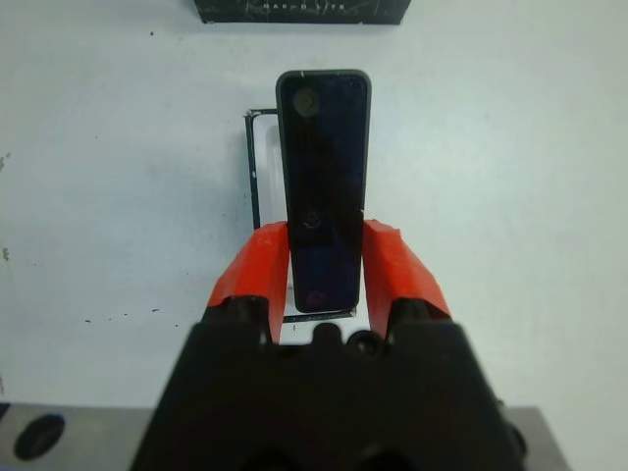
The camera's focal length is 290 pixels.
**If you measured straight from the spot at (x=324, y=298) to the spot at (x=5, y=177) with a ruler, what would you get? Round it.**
7 in

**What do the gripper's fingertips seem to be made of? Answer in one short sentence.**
They seem to be made of soft rubber or plastic.

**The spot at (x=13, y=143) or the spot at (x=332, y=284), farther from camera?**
The spot at (x=13, y=143)

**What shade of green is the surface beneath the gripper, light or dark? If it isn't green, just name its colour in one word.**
White

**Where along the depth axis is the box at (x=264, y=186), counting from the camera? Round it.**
6 in

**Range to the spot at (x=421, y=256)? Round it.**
7 in

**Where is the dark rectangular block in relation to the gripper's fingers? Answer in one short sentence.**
The dark block is held between the two fingers.

